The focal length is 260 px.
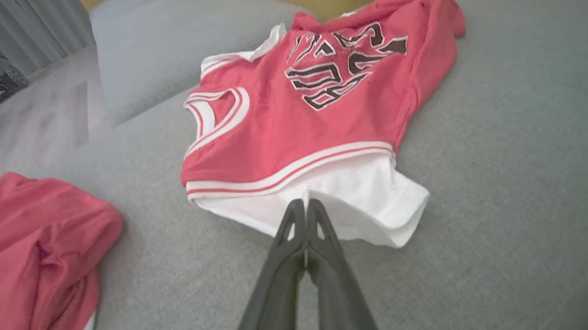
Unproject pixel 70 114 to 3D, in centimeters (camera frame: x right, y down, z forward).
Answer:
(-129.9, -29.7, 151.8)

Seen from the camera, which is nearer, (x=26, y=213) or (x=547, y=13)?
(x=26, y=213)

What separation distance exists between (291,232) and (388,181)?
0.351ft

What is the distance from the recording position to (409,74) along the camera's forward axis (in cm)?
24.7

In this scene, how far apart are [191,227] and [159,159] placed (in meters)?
0.107

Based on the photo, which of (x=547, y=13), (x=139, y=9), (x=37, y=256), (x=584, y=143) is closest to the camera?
(x=37, y=256)

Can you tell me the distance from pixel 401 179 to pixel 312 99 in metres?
0.126

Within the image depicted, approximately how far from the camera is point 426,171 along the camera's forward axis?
18.8 centimetres

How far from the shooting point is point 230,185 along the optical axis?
7.61 inches

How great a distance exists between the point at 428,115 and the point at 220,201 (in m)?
0.187

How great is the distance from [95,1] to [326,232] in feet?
9.722

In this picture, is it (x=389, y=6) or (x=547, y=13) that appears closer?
(x=547, y=13)

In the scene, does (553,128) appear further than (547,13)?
No

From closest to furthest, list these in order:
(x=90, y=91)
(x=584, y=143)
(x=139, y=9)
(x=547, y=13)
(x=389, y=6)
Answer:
(x=584, y=143) → (x=547, y=13) → (x=389, y=6) → (x=139, y=9) → (x=90, y=91)

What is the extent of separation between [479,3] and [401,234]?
1.287ft

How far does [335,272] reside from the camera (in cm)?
7.0

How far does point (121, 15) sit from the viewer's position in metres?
1.180

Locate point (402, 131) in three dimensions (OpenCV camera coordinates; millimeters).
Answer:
(88, -27, 205)

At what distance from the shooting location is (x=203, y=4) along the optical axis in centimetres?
84.7

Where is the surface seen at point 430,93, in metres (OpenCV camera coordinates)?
(0.123, -0.065, 0.231)

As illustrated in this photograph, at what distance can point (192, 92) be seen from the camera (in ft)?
1.152

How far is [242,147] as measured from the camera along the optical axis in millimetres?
225

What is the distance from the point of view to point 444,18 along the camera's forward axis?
10.49 inches
